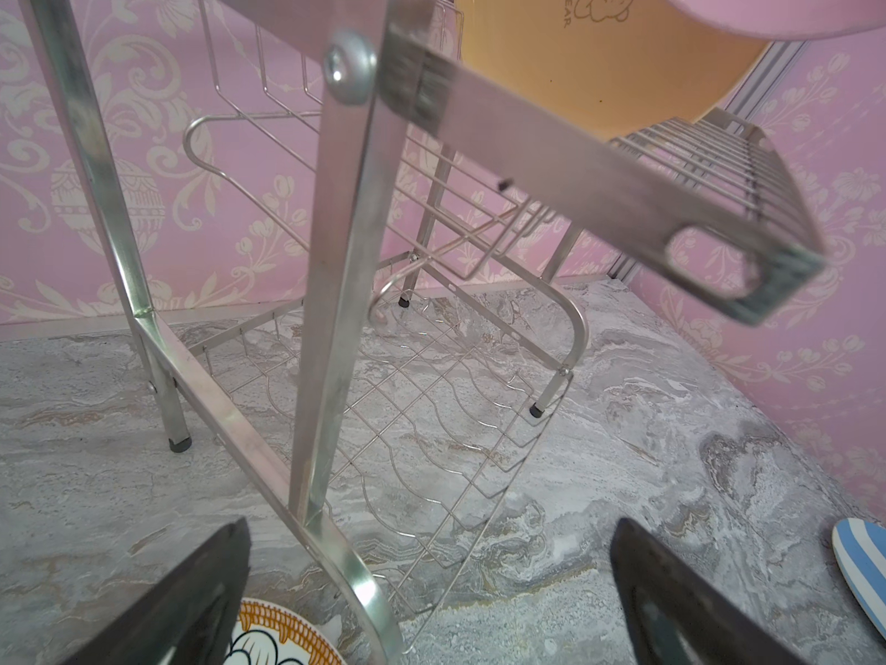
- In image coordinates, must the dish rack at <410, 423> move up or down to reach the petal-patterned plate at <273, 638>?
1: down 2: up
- 1
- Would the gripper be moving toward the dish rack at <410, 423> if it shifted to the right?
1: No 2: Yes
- 1
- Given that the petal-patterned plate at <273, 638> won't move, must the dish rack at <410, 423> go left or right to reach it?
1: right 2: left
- 2
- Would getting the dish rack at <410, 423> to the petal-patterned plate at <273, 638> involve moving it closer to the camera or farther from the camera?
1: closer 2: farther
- 1
